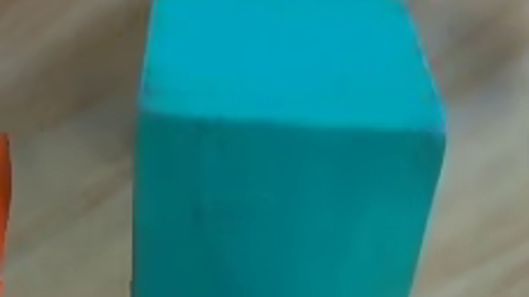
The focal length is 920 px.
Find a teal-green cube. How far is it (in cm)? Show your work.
Location: (293, 117)
Edges: (138, 154), (439, 167)
Apparent size = √((439 - 138)² + (167 - 154)²) = 301 px
Real size ≈ 4.0 cm
Depth = focal length × real size / apparent size = 920 × 4.0 / 301 = 12.2 cm
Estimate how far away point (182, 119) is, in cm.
11.7
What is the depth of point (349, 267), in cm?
13.1
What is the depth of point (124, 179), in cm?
17.4
